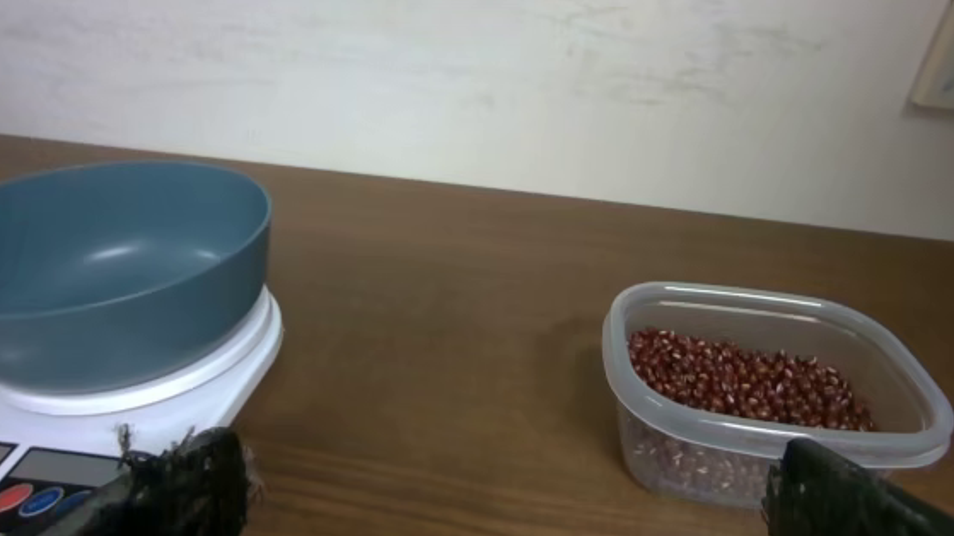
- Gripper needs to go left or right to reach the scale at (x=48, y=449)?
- Left
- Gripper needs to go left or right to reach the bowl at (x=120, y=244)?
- Left
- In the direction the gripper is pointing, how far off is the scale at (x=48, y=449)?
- 12.5 cm
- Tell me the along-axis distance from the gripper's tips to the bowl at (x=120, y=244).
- 25.3 cm
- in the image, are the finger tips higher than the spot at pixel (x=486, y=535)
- Yes
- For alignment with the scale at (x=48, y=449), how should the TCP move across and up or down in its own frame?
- 22.2 cm left / 11.9 cm down
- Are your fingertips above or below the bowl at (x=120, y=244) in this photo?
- Below
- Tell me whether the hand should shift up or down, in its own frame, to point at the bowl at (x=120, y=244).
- Down
